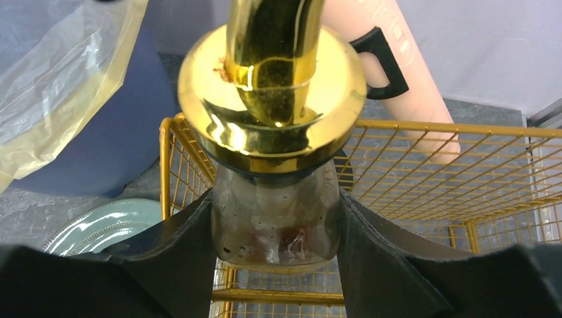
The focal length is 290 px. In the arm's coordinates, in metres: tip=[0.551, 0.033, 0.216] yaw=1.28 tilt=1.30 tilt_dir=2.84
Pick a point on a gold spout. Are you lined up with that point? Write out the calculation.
Gold spout: at (272, 86)
Where the gripper would land if it went straight down: (276, 192)
Error right in the image ≈ -0.001 m
Error up in the image ≈ -0.002 m
Image right, in the arm's axes = (cos(yaw), sin(yaw)) = (cos(1.28), sin(1.28)) = (0.287, 0.958)
Image up, in the arm's axes = (-sin(yaw), cos(yaw)) = (-0.958, 0.287)
Move = error right * image right + error up * image up = -0.001 * (0.287, 0.958) + (-0.002) * (-0.958, 0.287) = (0.002, -0.002) m
Goal = tip + move = (0.551, 0.033) + (0.002, -0.002) = (0.553, 0.031) m
Length of the move = sqrt(0.002^2 + (-0.002)^2) = 0.003 m
Lined up (within 0.02 m)? 0.003 < 0.02, so yes
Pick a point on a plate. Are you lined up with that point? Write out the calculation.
Plate: at (120, 218)
Where the gripper would land if it went straight down: (276, 192)
Error right in the image ≈ -0.178 m
Error up in the image ≈ 0.025 m (as if seen from straight overhead; perspective puts the point's pixel below the landing spot)
Image right, in the arm's axes = (cos(yaw), sin(yaw)) = (cos(1.28), sin(1.28)) = (0.287, 0.958)
Image up, in the arm's axes = (-sin(yaw), cos(yaw)) = (-0.958, 0.287)
Move = error right * image right + error up * image up = -0.178 * (0.287, 0.958) + 0.025 * (-0.958, 0.287) = (-0.075, -0.163) m
Goal = tip + move = (0.551, 0.033) + (-0.075, -0.163) = (0.476, -0.130) m
Length of the move = sqrt((-0.075)^2 + (-0.163)^2) = 0.179 m
Lined up (within 0.02 m)? 0.179 >= 0.02, so no
